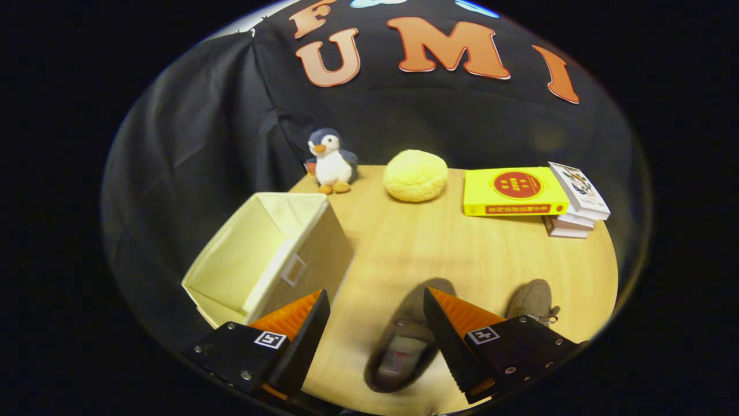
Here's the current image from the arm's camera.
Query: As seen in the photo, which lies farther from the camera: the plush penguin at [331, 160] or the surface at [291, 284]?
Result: the plush penguin at [331, 160]
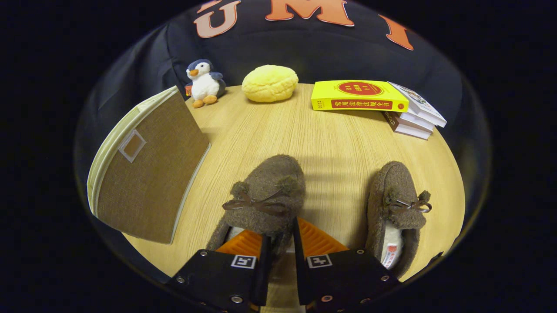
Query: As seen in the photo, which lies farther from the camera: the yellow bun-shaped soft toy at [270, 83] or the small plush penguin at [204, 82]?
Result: the small plush penguin
